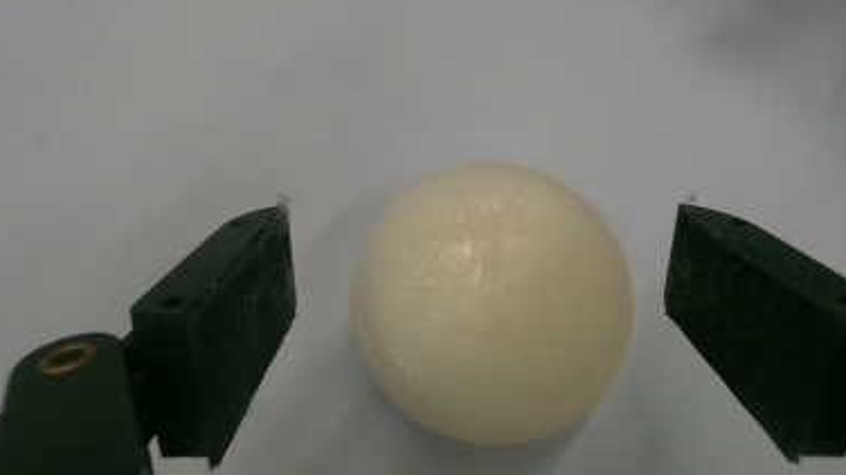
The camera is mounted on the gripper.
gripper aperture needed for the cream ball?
6.5 cm
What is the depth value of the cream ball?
10.8 cm
